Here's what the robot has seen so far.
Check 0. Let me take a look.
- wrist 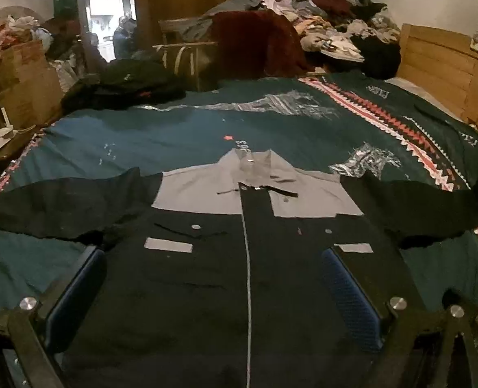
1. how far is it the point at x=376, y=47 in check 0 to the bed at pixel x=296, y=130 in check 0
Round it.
110 centimetres
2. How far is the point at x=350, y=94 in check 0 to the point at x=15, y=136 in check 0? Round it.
195 centimetres
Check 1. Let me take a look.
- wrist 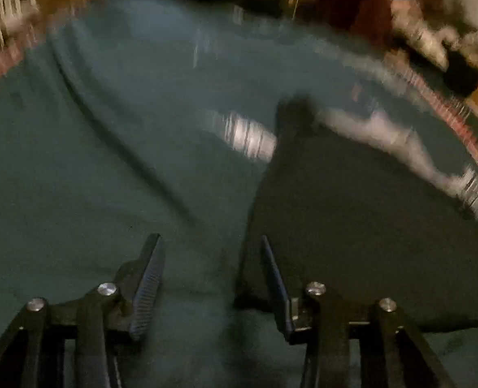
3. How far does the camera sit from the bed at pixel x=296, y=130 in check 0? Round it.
79 centimetres
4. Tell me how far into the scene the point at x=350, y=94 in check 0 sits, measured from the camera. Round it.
108 centimetres
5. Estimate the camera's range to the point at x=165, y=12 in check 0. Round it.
159 centimetres
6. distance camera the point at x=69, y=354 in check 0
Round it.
22 centimetres
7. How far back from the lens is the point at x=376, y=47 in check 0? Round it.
122 centimetres
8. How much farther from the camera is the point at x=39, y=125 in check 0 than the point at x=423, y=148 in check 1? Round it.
76 centimetres
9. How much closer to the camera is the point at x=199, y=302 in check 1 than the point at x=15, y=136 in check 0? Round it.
91 centimetres
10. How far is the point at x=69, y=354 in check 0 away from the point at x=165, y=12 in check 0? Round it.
222 centimetres
